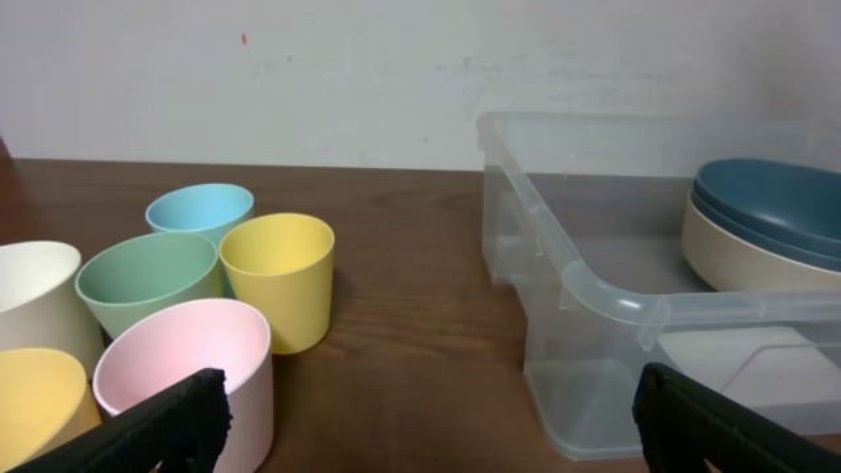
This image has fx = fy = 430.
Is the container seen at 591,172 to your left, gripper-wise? Nope.
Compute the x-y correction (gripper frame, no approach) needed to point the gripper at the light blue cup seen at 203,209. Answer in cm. 18.6cm left / 6.4cm down.
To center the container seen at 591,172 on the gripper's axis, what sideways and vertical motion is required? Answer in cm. 16.3cm right / 5.3cm down.
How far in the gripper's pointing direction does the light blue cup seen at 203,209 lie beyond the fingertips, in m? 0.261m.
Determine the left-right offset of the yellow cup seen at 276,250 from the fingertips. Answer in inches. 4.5in left.
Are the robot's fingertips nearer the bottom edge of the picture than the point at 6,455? Nope.
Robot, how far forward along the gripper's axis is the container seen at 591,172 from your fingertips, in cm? 32.8cm.
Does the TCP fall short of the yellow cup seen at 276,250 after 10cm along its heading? Yep.
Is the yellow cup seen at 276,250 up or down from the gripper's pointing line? Down.
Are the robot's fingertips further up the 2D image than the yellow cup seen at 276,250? Nope.
